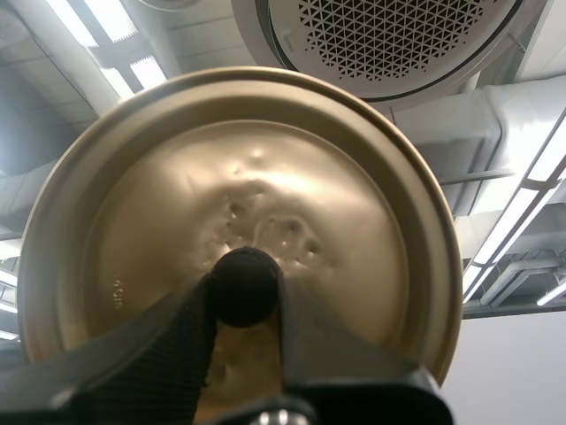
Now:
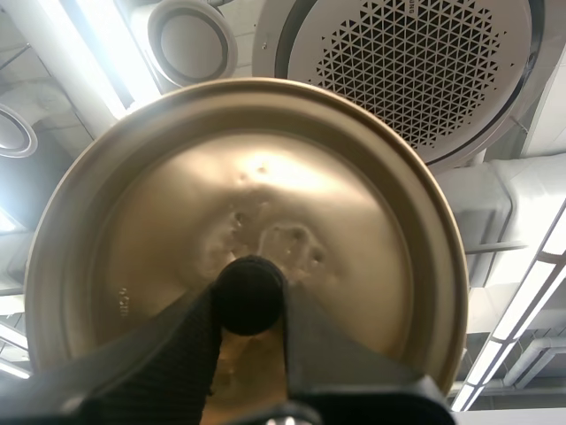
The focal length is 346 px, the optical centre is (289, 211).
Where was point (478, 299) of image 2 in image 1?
[462, 227]
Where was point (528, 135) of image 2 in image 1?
[525, 54]
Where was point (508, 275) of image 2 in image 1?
[492, 203]
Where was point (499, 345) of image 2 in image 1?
[478, 269]
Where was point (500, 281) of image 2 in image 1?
[485, 209]
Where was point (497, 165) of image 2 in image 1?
[489, 90]
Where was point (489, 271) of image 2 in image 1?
[475, 199]
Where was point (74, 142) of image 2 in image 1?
[41, 77]
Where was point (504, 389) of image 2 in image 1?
[480, 307]
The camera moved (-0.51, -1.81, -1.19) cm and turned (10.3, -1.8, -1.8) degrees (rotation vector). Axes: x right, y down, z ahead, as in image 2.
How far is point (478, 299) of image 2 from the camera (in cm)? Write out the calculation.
Same point in image 1: (462, 227)
Lens distortion: small
Without the rotation = (462, 227) rotated by (-10.3, 1.8, 1.8) degrees = (479, 297)
Parallax in y = 297 - 299 = -2 px, too small to triangulate
Depth: about 234.2 cm
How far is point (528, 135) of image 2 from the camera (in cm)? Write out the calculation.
Same point in image 1: (525, 54)
Lens distortion: small
Without the rotation = (525, 54) rotated by (-10.3, 1.8, 1.8) degrees = (530, 129)
Parallax in y = 129 - 135 = -6 px, too small to triangulate
Depth: about 169.7 cm
